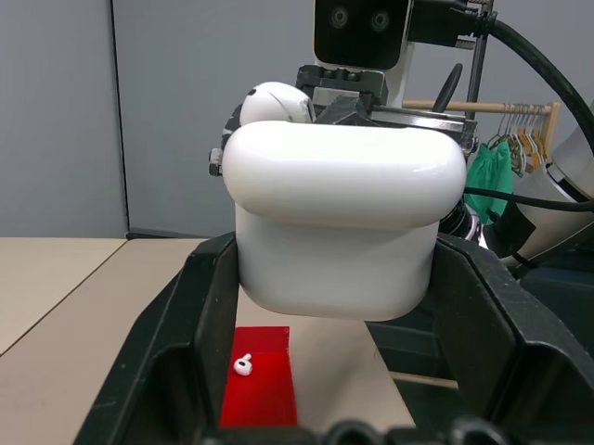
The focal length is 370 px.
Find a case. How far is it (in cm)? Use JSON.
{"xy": [339, 223], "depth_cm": 7.8}
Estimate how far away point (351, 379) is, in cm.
31.9
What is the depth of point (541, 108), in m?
0.954
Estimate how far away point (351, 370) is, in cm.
32.9
